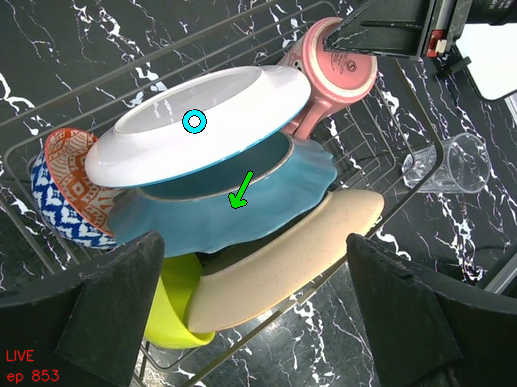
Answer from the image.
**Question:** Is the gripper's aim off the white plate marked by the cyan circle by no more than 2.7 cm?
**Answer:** No

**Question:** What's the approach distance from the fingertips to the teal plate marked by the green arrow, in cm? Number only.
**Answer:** 5.2

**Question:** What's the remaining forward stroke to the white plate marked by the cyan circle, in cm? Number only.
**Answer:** 9.3

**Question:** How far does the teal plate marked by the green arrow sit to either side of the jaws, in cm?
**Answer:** 1.5 to the left

